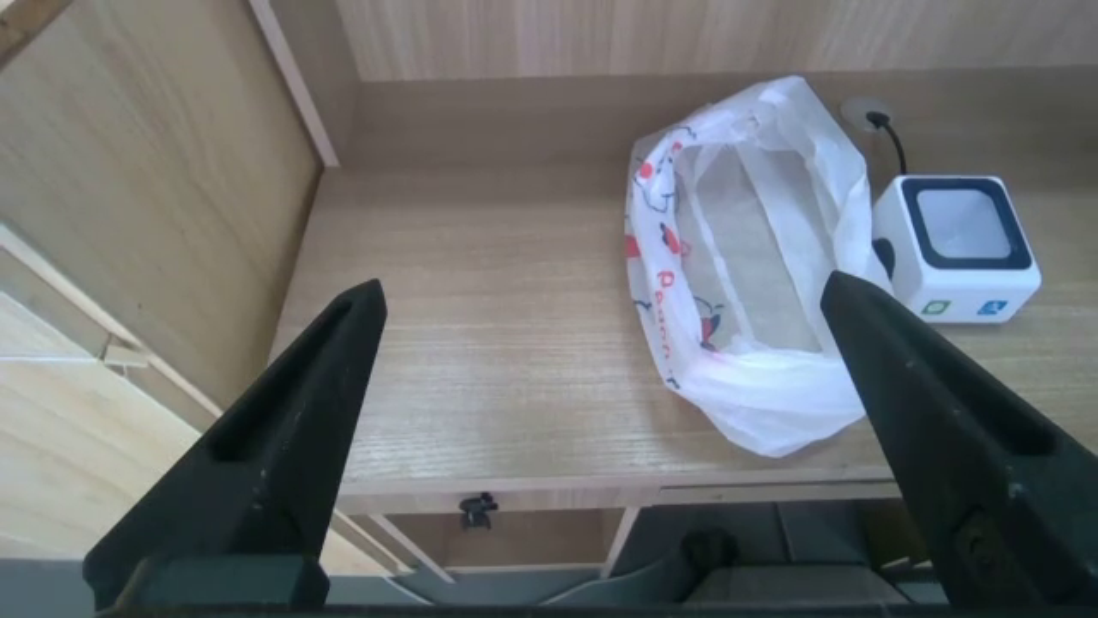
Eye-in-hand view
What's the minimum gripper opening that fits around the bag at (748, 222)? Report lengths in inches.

7.9 inches

